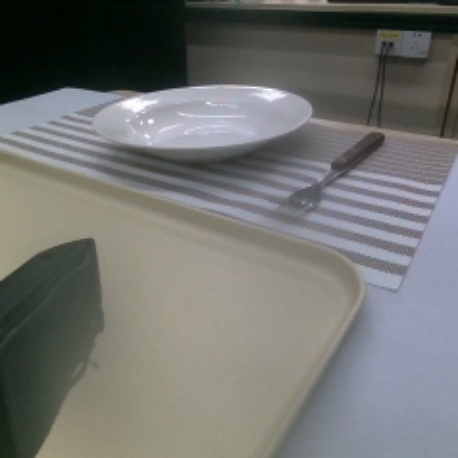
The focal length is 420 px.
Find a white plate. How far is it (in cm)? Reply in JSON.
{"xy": [206, 124], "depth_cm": 46.3}
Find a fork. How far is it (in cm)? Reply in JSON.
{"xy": [303, 203], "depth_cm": 31.3}
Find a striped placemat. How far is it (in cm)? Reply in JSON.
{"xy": [368, 222], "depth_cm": 28.7}
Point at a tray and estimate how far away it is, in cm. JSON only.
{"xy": [231, 299], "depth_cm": 21.7}
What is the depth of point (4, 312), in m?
0.062
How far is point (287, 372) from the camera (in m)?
0.176
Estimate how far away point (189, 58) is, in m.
1.626
